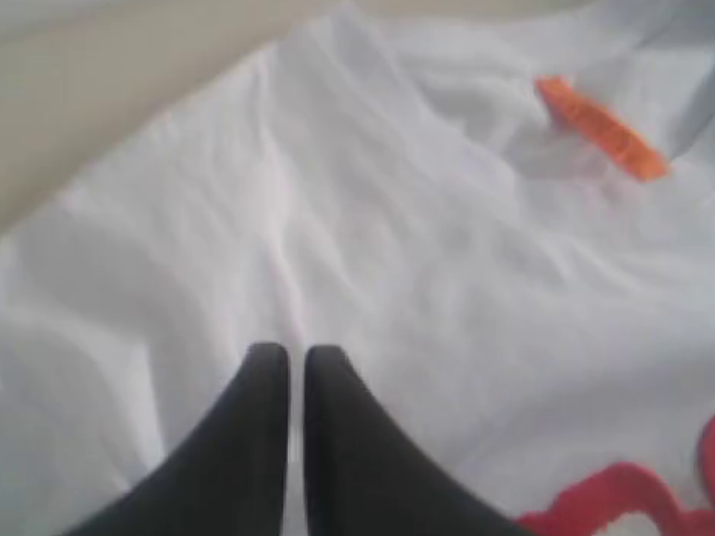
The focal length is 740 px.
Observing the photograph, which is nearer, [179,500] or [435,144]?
[179,500]

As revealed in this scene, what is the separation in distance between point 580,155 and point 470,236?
58mm

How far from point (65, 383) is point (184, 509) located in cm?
12.8

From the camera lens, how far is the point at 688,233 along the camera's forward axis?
10.36 inches

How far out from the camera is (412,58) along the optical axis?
10.48 inches

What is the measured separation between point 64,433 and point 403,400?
9.0 centimetres

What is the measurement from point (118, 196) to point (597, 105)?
0.549 feet

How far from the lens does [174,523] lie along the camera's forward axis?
7.3 centimetres

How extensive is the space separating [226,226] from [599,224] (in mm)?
125

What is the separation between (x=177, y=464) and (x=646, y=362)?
186 millimetres

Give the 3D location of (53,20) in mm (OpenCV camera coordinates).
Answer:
(-98, -80, 233)

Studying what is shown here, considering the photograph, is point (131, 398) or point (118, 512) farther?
point (131, 398)

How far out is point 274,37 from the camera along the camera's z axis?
25.5 centimetres

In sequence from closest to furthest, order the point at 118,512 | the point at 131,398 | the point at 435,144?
the point at 118,512 < the point at 131,398 < the point at 435,144

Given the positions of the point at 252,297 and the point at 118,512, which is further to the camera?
the point at 252,297

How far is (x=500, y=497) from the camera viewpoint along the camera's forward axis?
8.16 inches

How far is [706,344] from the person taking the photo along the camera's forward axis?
0.24m

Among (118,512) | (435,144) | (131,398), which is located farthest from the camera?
(435,144)

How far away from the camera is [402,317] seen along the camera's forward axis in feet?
0.73

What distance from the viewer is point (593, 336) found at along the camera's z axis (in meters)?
0.24

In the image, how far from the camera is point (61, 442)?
0.604 ft

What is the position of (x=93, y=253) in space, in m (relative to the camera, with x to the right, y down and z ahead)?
(-0.074, -0.004, 0.205)

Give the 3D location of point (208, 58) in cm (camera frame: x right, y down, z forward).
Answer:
(-5.0, -7.0, 24.4)
